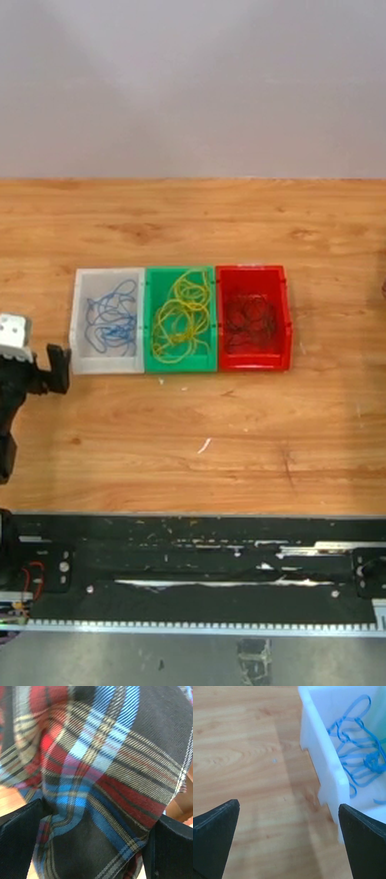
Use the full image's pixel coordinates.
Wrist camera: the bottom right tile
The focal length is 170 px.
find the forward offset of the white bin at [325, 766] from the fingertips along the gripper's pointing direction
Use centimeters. 3.9
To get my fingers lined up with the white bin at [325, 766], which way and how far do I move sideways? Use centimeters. 3.4 to the right
